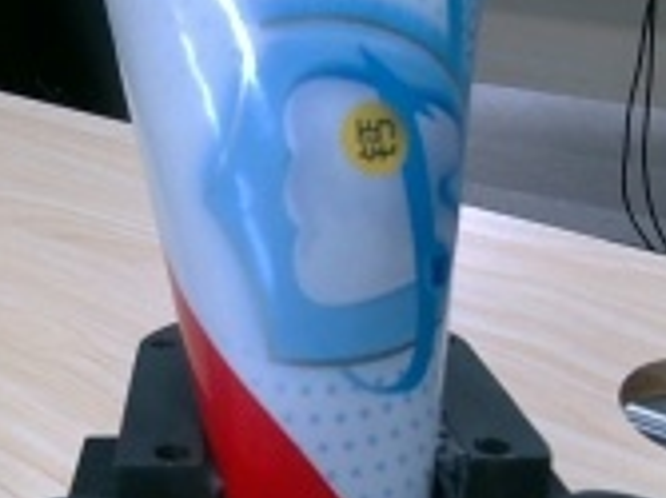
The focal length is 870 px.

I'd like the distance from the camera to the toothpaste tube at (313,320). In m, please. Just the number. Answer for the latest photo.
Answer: 0.077
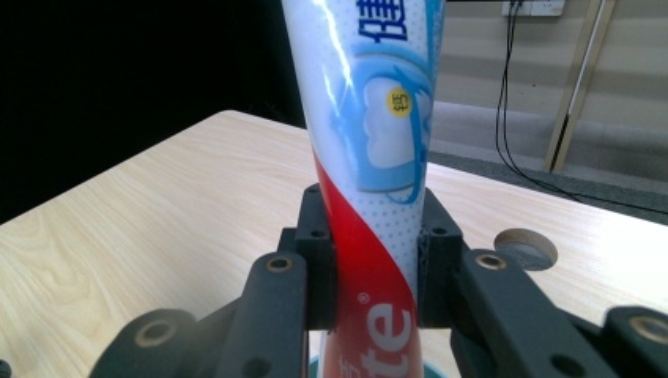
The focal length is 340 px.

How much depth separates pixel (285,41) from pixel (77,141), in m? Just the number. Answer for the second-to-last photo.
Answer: 0.440
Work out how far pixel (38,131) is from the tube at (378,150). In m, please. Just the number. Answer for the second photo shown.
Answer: 0.929
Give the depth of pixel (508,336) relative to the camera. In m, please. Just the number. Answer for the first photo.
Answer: 0.343
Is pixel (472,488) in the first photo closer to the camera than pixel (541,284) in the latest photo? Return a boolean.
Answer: true
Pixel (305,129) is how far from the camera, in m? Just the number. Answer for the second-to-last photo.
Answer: 0.075
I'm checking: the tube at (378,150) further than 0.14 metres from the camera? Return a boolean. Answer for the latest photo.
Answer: false
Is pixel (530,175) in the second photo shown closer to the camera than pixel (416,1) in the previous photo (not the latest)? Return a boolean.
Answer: false
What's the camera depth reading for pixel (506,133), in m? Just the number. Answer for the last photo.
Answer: 1.376
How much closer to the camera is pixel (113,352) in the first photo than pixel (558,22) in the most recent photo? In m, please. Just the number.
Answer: 0.717
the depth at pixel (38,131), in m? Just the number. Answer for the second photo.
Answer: 0.732
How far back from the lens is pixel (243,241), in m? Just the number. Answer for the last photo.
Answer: 0.358
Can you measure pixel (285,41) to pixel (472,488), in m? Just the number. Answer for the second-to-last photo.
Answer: 0.043
